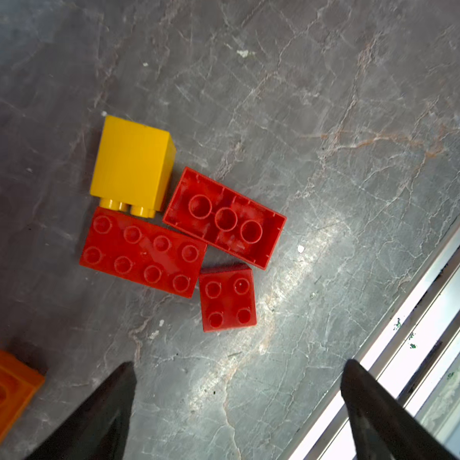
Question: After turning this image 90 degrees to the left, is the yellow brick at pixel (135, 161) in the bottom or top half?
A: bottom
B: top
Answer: A

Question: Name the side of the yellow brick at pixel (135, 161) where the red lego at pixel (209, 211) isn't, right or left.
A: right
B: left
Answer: B

